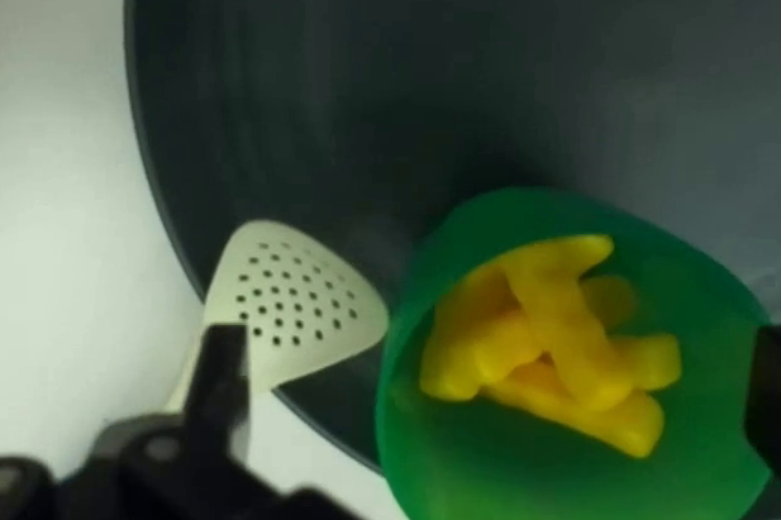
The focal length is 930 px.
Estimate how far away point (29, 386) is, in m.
0.27
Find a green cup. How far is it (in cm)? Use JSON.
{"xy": [579, 511], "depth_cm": 20.9}
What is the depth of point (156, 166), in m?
0.22
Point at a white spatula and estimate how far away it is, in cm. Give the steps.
Location: (291, 305)
Opposite edges: (230, 238), (334, 365)
Size in pixels = sqrt((334 - 230)^2 + (365 - 238)^2) = 164 px
True size ≈ 3.9 cm
Distance from the camera = focal length * true size / size in pixels = 930 * 3.9 / 164 = 22.1 cm
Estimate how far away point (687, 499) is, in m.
0.20
